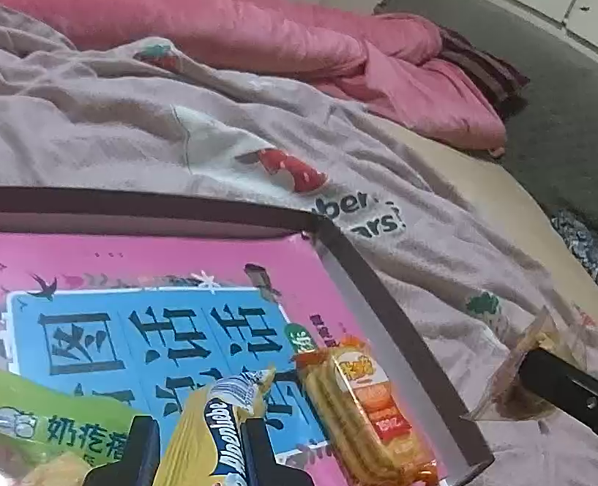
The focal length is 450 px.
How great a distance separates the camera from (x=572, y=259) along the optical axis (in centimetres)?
107.6

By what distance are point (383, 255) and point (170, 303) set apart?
208 mm

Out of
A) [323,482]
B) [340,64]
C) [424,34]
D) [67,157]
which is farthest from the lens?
[424,34]

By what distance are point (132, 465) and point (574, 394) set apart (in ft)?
0.562

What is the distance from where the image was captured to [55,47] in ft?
1.501

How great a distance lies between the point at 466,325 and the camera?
1.293 feet

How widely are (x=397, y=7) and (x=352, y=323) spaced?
7.152 feet

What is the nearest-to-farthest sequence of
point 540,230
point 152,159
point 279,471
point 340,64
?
point 279,471 < point 152,159 < point 340,64 < point 540,230

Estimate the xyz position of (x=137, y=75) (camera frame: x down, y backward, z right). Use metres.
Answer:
(-0.201, -0.479, -0.176)

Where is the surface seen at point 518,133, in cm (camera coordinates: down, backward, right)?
(-43.4, -154.8, 84.6)

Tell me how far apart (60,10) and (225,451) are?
24.21 inches

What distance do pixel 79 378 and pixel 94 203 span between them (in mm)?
118

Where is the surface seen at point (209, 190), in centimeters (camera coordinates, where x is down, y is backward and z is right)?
(-4.3, -36.0, -7.1)

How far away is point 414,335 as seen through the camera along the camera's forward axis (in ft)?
0.981

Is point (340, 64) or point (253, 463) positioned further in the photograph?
point (340, 64)

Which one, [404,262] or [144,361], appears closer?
[144,361]

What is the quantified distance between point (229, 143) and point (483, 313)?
292 millimetres

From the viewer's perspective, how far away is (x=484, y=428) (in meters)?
0.291

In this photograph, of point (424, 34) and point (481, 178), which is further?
point (424, 34)

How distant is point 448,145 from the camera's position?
4.022ft

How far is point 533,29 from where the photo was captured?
1.561 m

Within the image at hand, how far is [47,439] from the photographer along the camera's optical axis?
137mm

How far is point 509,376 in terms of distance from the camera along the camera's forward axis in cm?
18.2
